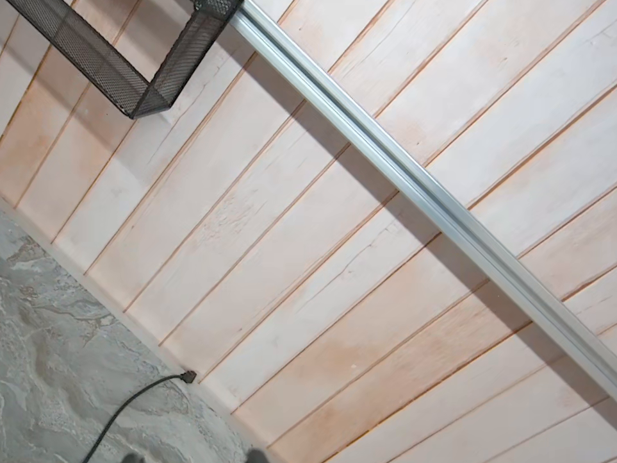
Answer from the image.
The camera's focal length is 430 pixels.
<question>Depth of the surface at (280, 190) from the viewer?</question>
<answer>It's about 20.9 in away.</answer>
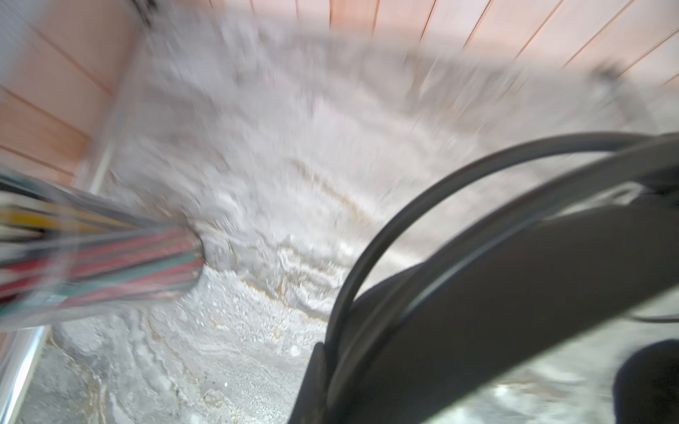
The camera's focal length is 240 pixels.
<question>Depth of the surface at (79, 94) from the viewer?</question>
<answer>It's about 12.5 in away.</answer>
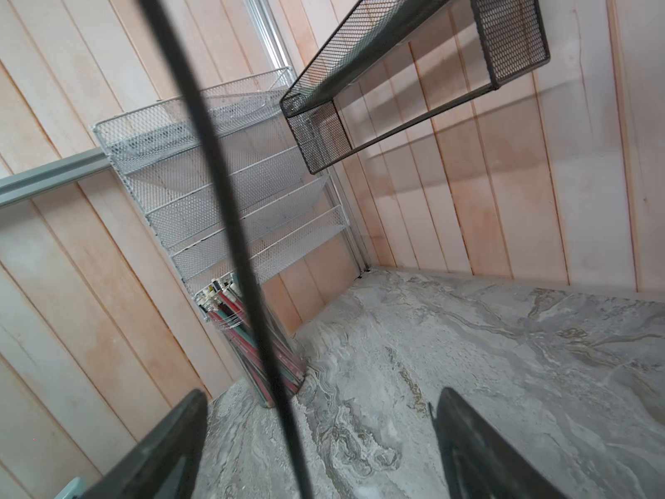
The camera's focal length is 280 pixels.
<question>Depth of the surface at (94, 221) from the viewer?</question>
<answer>It's about 18.3 in away.</answer>
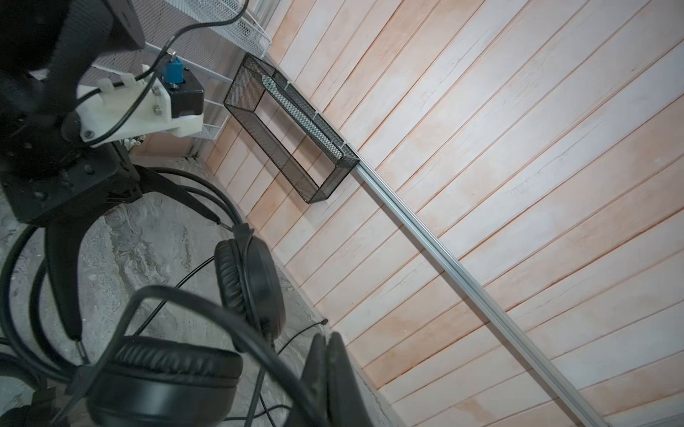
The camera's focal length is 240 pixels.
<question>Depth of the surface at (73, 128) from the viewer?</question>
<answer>It's about 6.6 in away.</answer>
